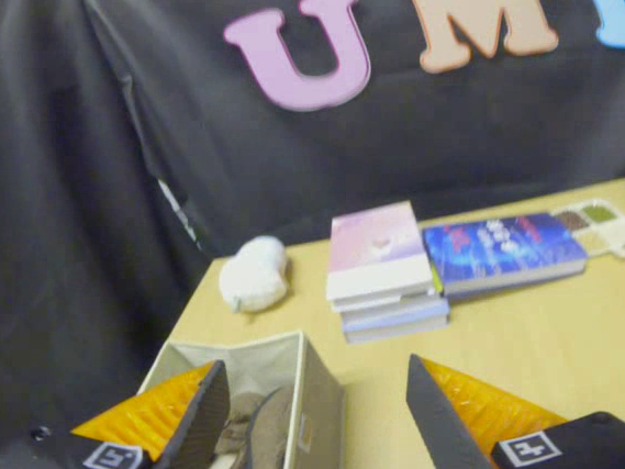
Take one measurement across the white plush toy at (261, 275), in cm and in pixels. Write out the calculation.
Actual span ≈ 13.4 cm
Opposite edges: (220, 275), (287, 275)
Apparent span = 287 - 220 = 67 px
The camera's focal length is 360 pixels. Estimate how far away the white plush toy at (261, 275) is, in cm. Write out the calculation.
Distance from the camera = focal length · actual span / apparent span = 360 · 13.4 / 67 = 72.0 cm
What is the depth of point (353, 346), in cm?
54.6
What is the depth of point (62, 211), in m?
0.623
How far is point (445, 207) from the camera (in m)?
0.910
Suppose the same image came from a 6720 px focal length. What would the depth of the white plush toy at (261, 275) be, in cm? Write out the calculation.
Distance from the camera = focal length · actual span / apparent span = 6720 · 13.4 / 67 = 1344.0 cm
